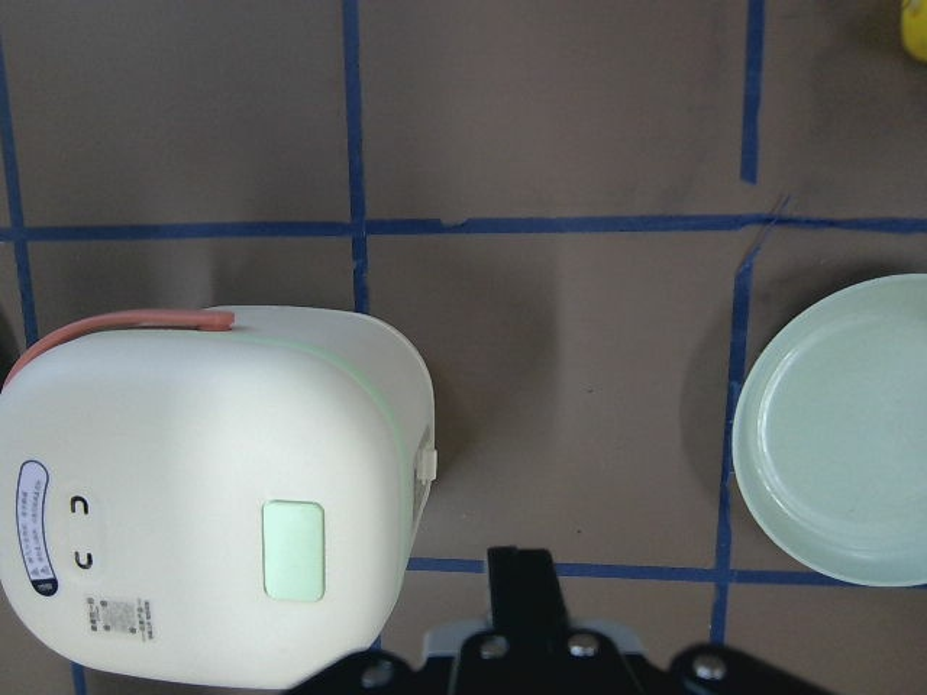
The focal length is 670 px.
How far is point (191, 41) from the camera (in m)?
0.424
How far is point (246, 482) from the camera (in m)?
0.276
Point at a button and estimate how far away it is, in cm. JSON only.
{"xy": [294, 524], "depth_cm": 27.7}
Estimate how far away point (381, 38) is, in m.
0.413
